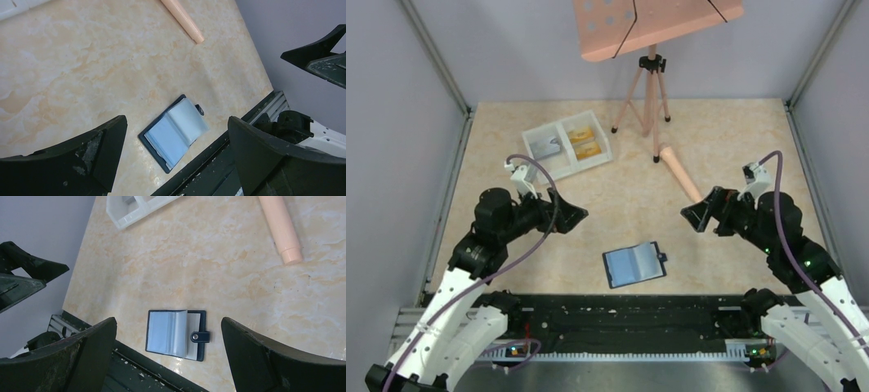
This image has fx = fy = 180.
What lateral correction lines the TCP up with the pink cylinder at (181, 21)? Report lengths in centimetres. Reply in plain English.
About 1.5 cm to the right, I think.
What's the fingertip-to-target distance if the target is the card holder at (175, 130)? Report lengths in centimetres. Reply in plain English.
About 24.7 cm straight-line.
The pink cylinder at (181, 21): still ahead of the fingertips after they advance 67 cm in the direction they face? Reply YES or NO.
NO
